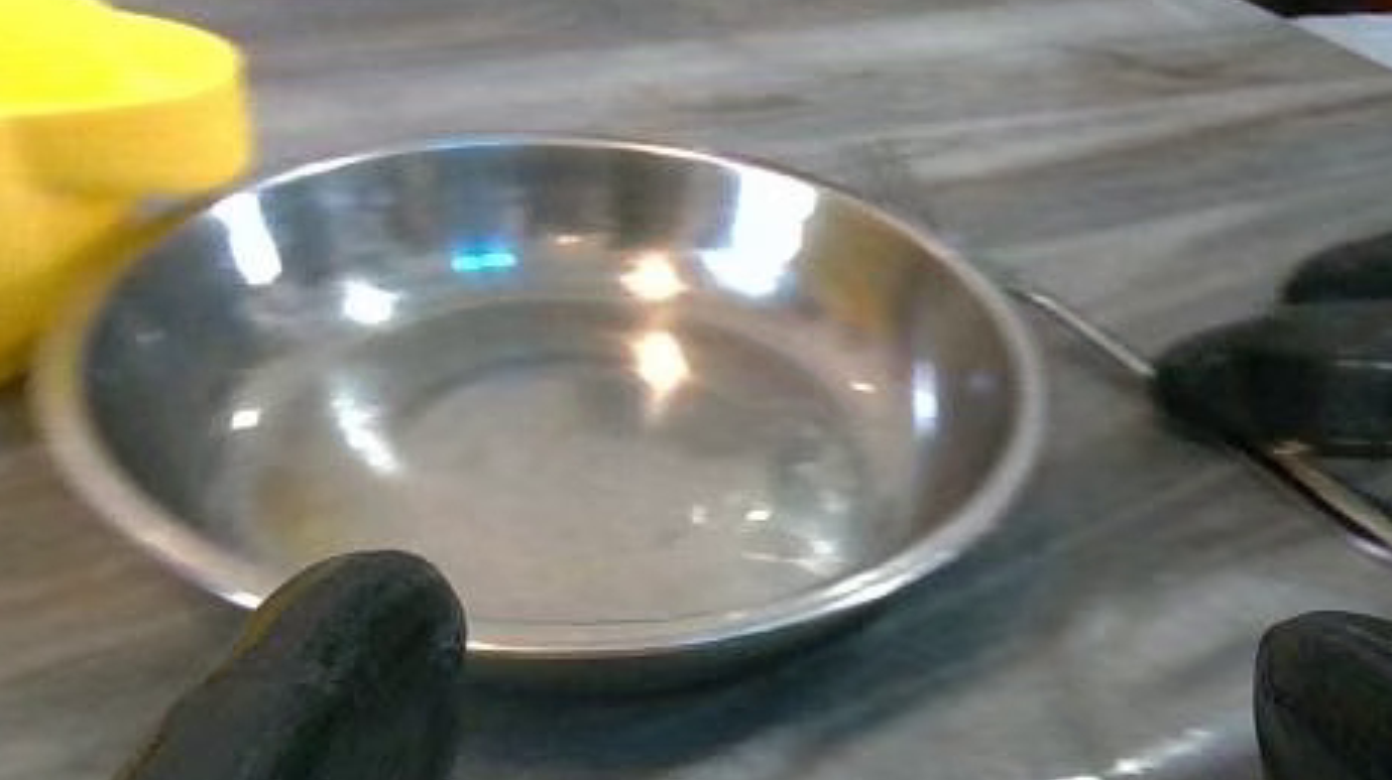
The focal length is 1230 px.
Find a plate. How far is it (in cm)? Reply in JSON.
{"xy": [540, 394], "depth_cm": 23.9}
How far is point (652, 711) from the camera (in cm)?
18.3
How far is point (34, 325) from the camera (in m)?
0.211
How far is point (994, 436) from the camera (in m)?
0.209
